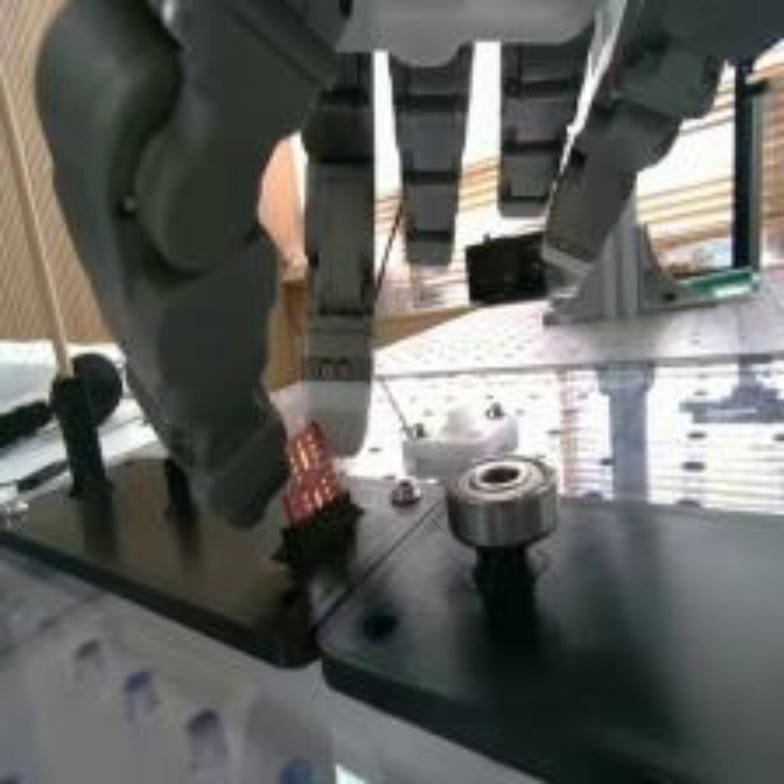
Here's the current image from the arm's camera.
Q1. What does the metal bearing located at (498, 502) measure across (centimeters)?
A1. Maybe 2.1 centimeters.

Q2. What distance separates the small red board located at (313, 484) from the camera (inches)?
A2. It's 5.5 inches away.

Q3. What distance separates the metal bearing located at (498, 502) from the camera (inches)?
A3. Roughly 3.7 inches from the viewpoint.

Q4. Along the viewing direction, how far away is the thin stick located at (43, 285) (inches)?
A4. 8.2 inches or so.

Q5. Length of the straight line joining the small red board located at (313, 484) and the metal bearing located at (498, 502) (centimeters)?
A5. Roughly 6.3 centimeters in a straight line.

